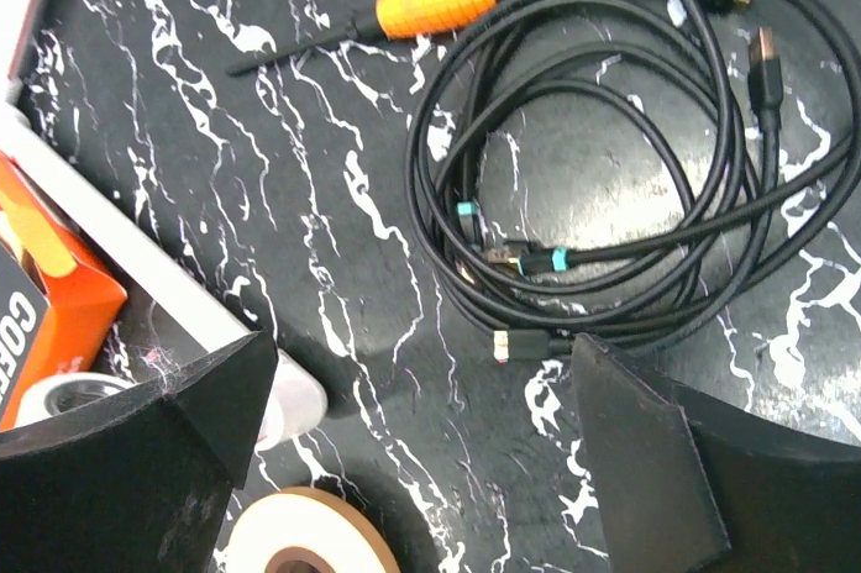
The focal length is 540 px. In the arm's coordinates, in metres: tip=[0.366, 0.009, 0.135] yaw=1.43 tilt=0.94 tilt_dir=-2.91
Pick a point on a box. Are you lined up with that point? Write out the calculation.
Box: at (21, 294)
Where the gripper would land if lowered vertically: (526, 316)
Error right in the image ≈ -0.331 m
Error up in the image ≈ 0.006 m
Image right, in the arm's axes = (cos(yaw), sin(yaw)) = (cos(1.43), sin(1.43)) = (0.140, 0.990)
Image up, in the arm's axes = (-sin(yaw), cos(yaw)) = (-0.990, 0.140)
Move = error right * image right + error up * image up = -0.331 * (0.140, 0.990) + 0.006 * (-0.990, 0.140) = (-0.052, -0.327) m
Target = tip + move = (0.366, 0.009) + (-0.052, -0.327) = (0.314, -0.318) m
Distance to move = sqrt((-0.052)^2 + (-0.327)^2) = 0.331 m
Lined up (within 0.02 m)? 0.331 >= 0.02, so no
